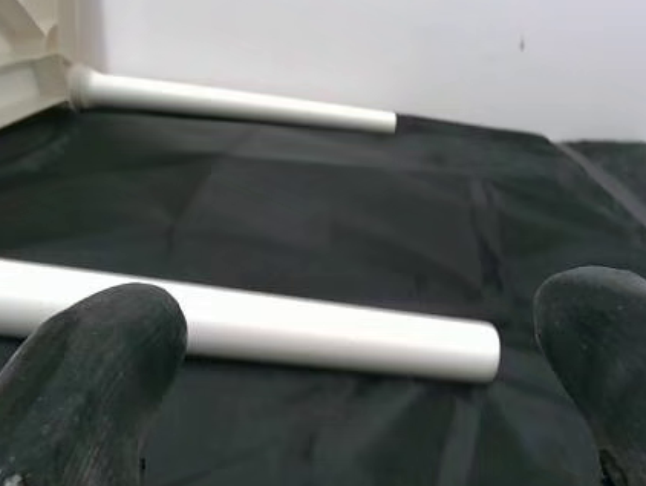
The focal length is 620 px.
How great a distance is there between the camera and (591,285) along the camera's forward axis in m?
0.091

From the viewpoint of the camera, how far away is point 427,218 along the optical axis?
0.511 meters

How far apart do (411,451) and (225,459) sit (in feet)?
0.250

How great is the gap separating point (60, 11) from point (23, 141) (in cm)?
15.1

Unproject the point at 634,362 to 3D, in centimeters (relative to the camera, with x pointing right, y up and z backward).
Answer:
(3.9, -1.5, -7.7)

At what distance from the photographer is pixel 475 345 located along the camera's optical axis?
30.1 centimetres

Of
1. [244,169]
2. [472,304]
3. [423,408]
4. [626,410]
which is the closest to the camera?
[626,410]

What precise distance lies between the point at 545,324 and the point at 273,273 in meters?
0.285

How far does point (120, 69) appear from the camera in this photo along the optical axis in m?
0.757

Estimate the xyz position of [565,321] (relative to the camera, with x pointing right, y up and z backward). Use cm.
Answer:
(3.7, -1.2, -9.4)

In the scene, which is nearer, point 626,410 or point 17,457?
point 17,457

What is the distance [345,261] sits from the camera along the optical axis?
16.05 inches

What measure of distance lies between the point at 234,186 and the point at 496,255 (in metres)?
0.221

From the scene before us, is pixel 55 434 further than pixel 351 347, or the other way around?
pixel 351 347

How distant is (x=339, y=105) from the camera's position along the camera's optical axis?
740 millimetres

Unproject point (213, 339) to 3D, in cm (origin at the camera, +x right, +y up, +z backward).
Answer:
(-5.2, -4.6, -29.1)

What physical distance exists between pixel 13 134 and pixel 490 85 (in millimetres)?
541

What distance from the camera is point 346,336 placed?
29.6 cm

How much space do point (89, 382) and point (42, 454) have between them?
1.0 cm

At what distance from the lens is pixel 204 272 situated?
370 millimetres

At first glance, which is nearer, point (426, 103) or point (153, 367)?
point (153, 367)

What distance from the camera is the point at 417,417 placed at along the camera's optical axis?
0.276 metres

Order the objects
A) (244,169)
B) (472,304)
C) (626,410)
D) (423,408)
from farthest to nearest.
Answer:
(244,169) > (472,304) > (423,408) > (626,410)
